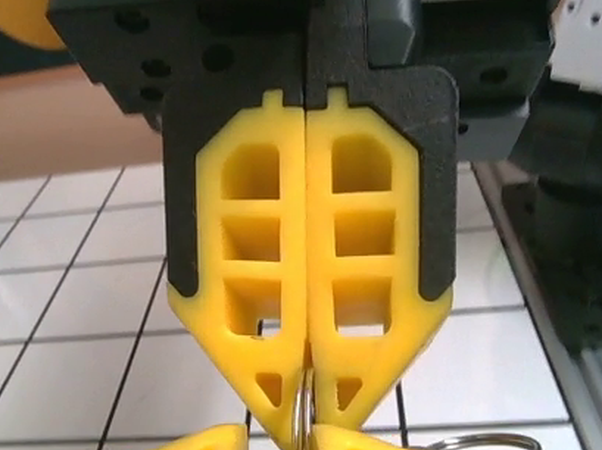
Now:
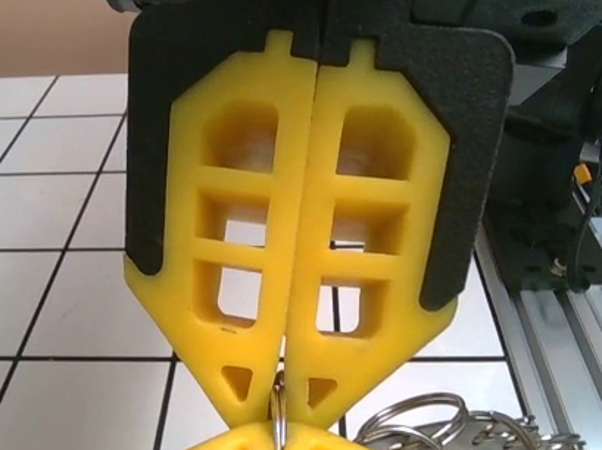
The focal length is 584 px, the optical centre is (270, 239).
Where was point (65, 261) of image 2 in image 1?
[140, 345]
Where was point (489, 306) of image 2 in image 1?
[550, 368]
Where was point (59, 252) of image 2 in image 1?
[134, 337]
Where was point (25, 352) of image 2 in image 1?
[109, 434]
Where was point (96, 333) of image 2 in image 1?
[172, 413]
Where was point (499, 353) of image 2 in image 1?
[564, 416]
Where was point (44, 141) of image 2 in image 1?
[115, 231]
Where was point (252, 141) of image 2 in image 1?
moved
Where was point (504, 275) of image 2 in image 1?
[563, 336]
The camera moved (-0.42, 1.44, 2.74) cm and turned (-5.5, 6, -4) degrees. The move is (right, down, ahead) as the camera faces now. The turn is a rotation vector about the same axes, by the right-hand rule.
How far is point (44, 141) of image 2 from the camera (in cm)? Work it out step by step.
In image 1: (115, 231)
Lens distortion: small
Without the rotation = (115, 231) rotated by (5.5, -6, 4) degrees = (49, 160)
Disparity in y = 160 - 141 = 19 px
Pixels from centre = 160 - 239 = -79 px
Depth = (focal length * move down - pixels from centre * move ahead) / disparity = (584 * 1.44 - (-79) * 2.74) / 19 = (840.96 - (-216.46)) / 19 = 1057.42 / 19 = 55.7 cm
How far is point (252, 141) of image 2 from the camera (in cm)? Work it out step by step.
In image 1: it moved, so can't triangulate
Depth ≈ 9.6 cm
